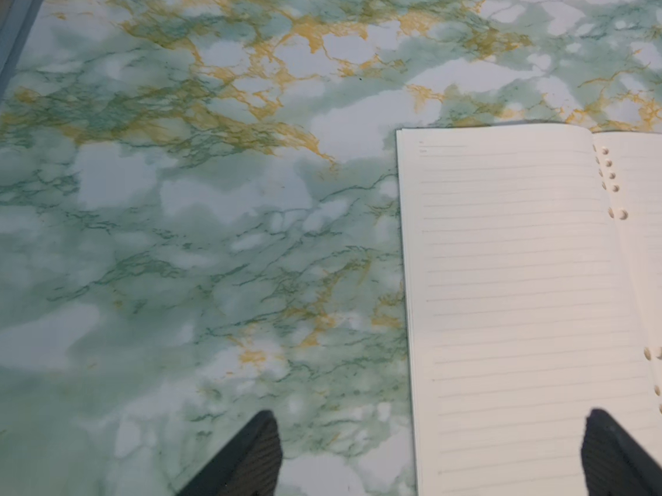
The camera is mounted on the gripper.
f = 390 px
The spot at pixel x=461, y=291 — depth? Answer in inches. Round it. The spot at pixel x=461, y=291 sits about 9 in away.
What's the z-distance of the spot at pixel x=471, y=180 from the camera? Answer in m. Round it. Roughly 0.25 m.
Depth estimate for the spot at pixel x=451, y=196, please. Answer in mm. It's roughly 249 mm from the lens.
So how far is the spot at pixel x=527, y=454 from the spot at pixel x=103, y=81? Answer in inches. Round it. ~13 in
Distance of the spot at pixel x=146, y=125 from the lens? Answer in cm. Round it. That's 28 cm.
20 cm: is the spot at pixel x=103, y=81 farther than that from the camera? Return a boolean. true
